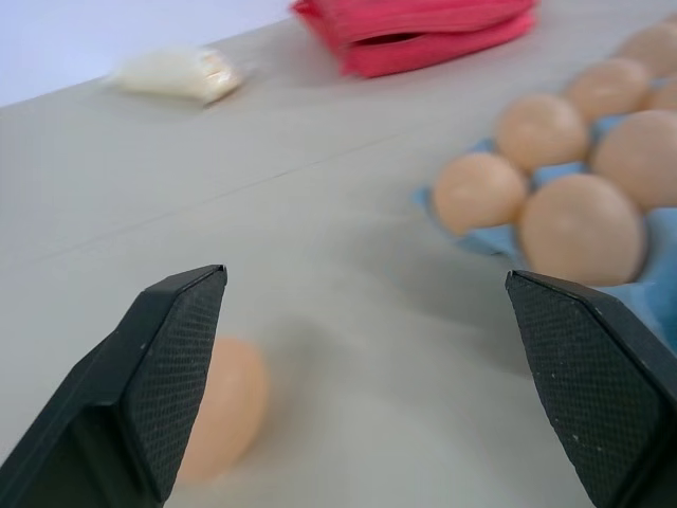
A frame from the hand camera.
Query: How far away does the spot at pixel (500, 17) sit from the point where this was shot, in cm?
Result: I'd say 34.8cm.
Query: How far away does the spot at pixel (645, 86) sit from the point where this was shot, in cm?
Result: I'd say 18.0cm.
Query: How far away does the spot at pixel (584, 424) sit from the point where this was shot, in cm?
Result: I'd say 7.0cm.
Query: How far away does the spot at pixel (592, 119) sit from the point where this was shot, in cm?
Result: I'd say 18.6cm.
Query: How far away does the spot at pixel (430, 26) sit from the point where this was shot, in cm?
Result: I'd say 33.9cm.
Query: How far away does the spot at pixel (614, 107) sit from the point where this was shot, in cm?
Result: I'd say 18.1cm.
